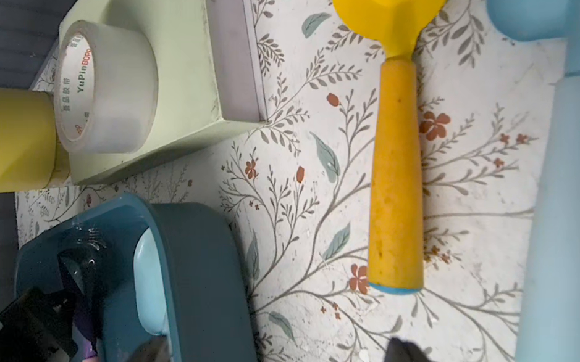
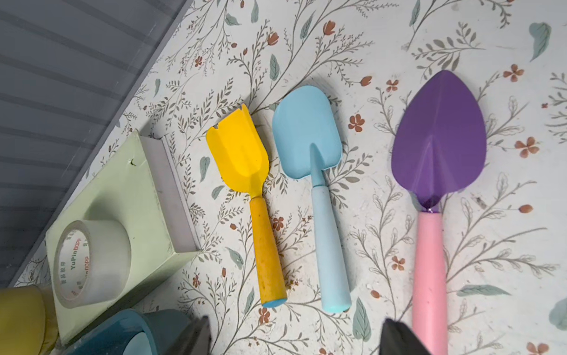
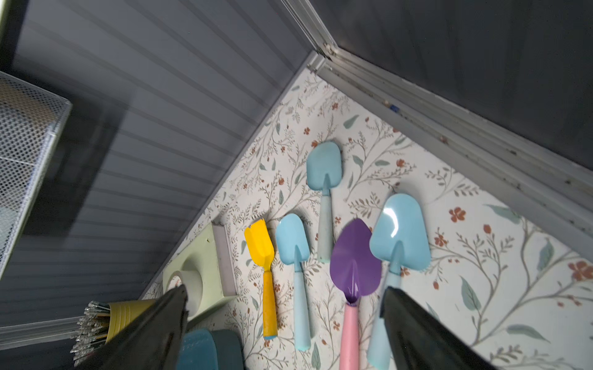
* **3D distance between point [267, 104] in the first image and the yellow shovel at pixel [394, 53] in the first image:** 4in
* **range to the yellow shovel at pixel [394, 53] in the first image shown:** 8in
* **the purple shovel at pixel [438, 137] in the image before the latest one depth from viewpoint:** 9in
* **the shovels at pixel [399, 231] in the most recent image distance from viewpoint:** 11in
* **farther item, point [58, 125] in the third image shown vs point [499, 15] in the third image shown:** Point [58, 125] in the third image shown
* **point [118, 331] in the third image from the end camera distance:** 17in
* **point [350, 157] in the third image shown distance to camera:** 15in
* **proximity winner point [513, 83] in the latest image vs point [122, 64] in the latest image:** Point [513, 83] in the latest image
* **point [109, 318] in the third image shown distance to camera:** 20in
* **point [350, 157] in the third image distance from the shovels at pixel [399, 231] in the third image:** 6in
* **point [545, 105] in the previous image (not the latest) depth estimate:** 9in
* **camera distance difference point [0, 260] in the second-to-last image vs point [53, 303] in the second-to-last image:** 7in
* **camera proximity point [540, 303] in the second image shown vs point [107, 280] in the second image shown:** Point [540, 303] in the second image shown
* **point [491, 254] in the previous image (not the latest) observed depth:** 9in
